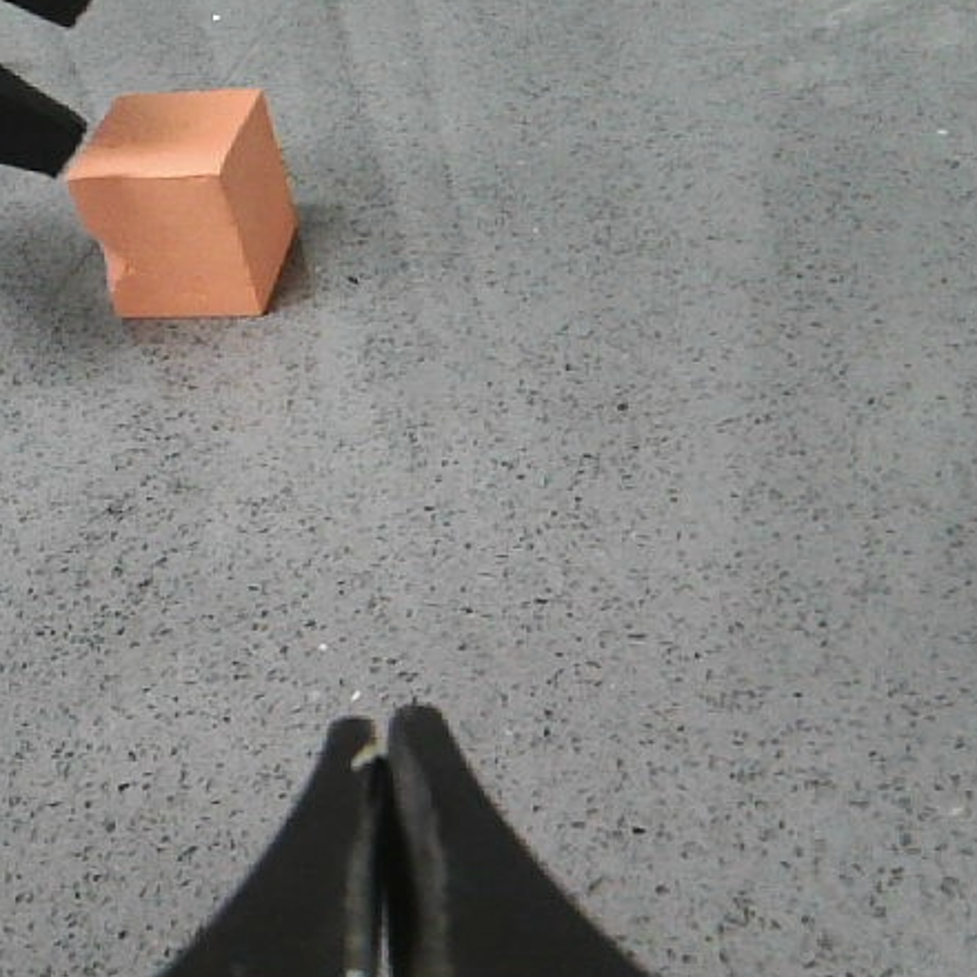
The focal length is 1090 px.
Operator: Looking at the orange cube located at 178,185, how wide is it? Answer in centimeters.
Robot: about 8.6 centimeters
